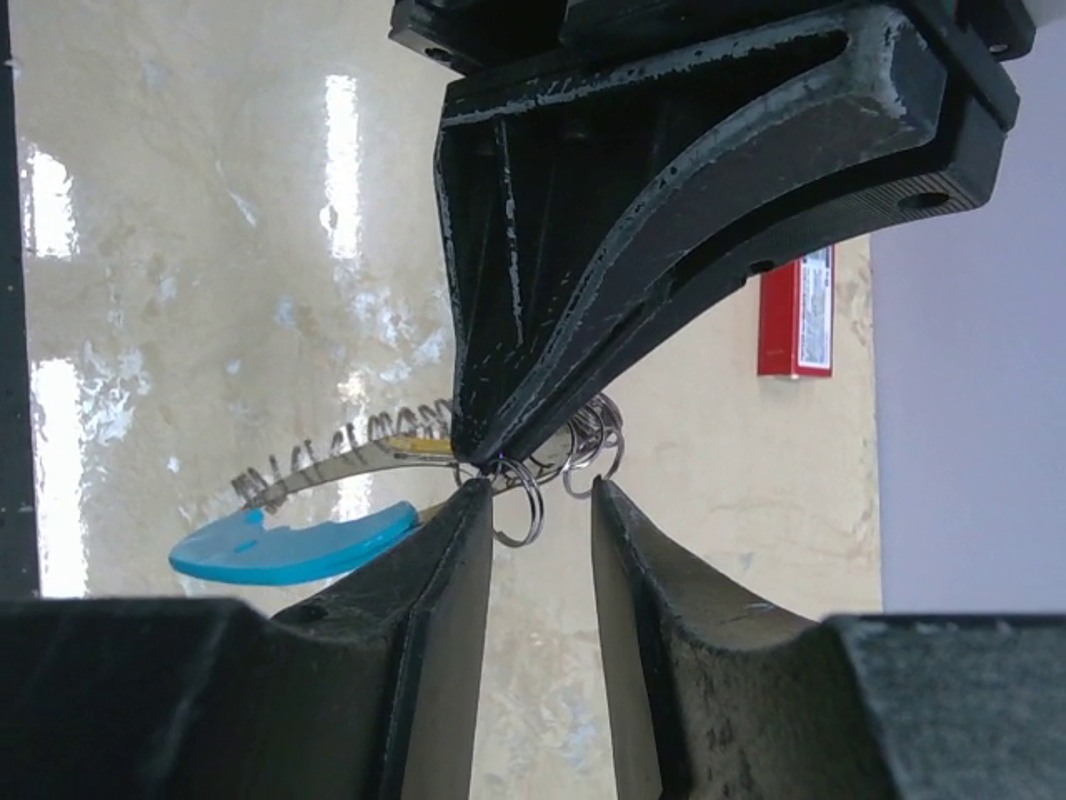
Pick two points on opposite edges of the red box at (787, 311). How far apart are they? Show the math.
Real size: about 6.3 cm
Edge pixels: (759, 311), (832, 313)
Apparent size = sqrt((832 - 759)^2 + (313 - 311)^2) = 73 px
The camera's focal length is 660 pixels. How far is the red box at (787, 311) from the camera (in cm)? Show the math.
Distance = focal length * real size / apparent size = 660 * 6.3 / 73 = 57.0 cm
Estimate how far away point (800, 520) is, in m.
0.623
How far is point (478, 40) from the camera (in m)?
0.133
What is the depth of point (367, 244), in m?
0.454
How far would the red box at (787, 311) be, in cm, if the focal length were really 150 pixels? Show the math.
Distance = focal length * real size / apparent size = 150 * 6.3 / 73 = 12.9 cm
